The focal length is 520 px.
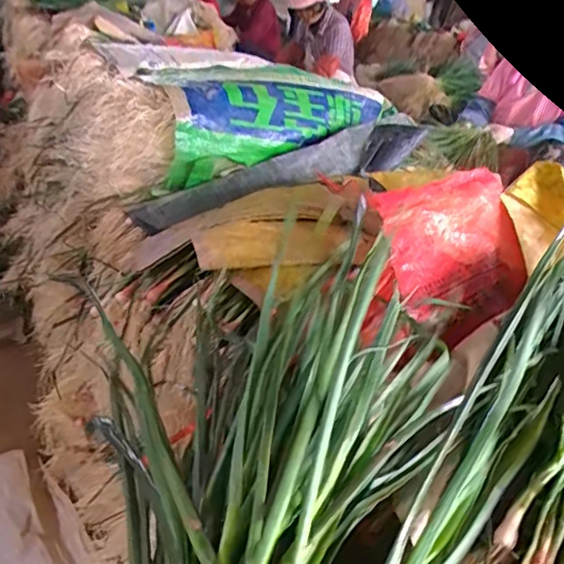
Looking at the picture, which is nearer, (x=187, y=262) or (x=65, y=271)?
(x=187, y=262)

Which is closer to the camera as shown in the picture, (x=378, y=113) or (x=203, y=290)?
(x=203, y=290)

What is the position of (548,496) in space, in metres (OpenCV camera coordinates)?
(0.189, 0.152, 0.367)

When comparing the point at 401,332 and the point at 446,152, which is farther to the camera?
the point at 446,152

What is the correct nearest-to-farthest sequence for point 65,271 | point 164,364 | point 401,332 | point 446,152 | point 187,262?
1. point 401,332
2. point 164,364
3. point 187,262
4. point 65,271
5. point 446,152

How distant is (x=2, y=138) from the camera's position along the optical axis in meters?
1.962

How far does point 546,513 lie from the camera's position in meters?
0.361

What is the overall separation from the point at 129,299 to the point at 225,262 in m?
0.154

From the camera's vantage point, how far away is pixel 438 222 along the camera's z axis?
57.2 centimetres

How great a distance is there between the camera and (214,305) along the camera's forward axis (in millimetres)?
567

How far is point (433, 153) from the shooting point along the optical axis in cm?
184.7

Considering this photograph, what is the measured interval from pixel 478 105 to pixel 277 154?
4.968 feet

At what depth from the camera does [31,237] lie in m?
1.350

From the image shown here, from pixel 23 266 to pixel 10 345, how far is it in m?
0.213

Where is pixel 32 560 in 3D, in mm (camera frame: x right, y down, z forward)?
(-380, 423, 788)

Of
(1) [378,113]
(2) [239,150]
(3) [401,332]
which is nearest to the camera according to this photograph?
(3) [401,332]

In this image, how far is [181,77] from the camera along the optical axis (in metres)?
0.899

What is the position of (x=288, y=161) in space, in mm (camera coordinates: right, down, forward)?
(12, -211, 906)

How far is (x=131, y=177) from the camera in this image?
0.938m

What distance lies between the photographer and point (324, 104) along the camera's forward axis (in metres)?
1.004

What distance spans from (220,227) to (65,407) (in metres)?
0.431

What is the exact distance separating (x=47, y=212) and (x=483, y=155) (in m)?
1.348

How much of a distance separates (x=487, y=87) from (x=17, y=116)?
5.811 ft
